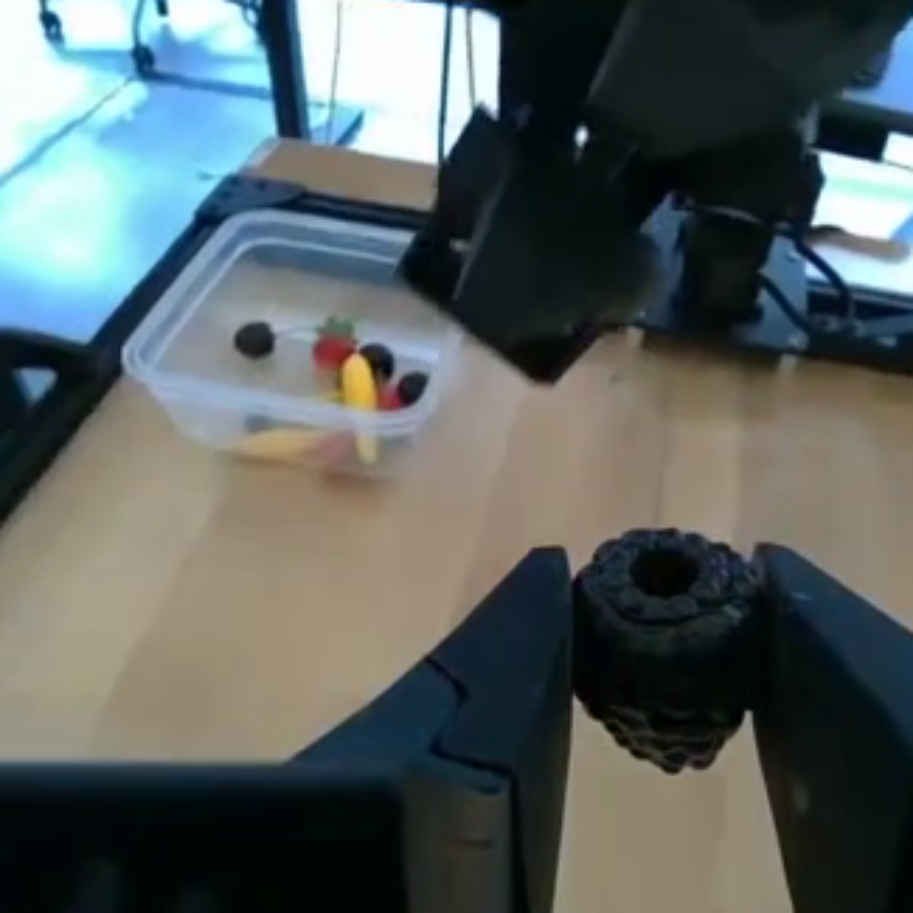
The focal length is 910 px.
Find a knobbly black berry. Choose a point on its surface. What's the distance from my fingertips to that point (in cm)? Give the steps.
Where the fingertips would meet: pixel (665, 593), depth: about 11.0 cm
Knobbly black berry: pixel (658, 647), depth: about 9.6 cm
Ahead = object depth - fingertip depth = 9.6 - 11.0 = -1.4 cm
Right of the fingertips: about -0.2 cm
Down from the fingertips: about 0.3 cm
Distance = sqrt(ahead^2 + right^2 + down^2) = sqrt((-1.4)^2 + (-0.2)^2 + 0.3^2) = 1.4 cm
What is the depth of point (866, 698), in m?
0.07
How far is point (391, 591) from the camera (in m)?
0.47
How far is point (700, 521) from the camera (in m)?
0.53
